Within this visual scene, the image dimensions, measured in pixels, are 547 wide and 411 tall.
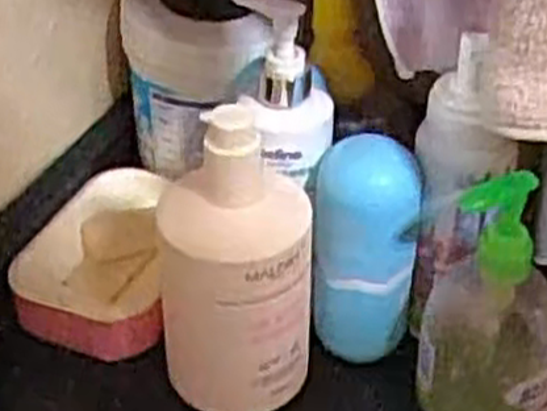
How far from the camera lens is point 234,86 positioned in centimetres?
60.6

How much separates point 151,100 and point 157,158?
4.2cm

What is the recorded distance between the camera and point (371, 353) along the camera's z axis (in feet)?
1.88

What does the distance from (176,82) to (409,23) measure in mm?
166

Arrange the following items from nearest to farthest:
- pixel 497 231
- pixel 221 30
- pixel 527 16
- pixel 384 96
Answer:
pixel 527 16
pixel 497 231
pixel 221 30
pixel 384 96

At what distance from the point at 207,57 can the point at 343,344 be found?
0.18 metres

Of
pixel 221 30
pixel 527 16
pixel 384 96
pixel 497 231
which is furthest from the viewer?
pixel 384 96

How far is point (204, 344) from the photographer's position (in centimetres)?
51.5

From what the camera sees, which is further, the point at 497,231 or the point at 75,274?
the point at 75,274

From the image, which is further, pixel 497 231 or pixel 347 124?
pixel 347 124

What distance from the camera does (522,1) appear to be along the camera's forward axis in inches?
16.45

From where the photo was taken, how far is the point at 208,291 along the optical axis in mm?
492

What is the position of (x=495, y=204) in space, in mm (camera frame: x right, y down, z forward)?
(103, 0, 475)

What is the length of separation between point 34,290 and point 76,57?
0.15 m

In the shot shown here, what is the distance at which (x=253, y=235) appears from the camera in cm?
48.4

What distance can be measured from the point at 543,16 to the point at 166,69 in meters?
0.26

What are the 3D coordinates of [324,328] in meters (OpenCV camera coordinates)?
(0.028, 0.066, 0.563)

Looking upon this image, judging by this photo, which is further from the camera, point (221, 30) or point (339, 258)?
point (221, 30)

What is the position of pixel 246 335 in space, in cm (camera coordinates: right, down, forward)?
(-1.3, 6.3, 51.0)

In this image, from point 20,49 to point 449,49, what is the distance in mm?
249

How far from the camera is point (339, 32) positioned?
60.2 centimetres

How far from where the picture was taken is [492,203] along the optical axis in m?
0.47

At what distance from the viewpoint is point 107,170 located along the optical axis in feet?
2.17
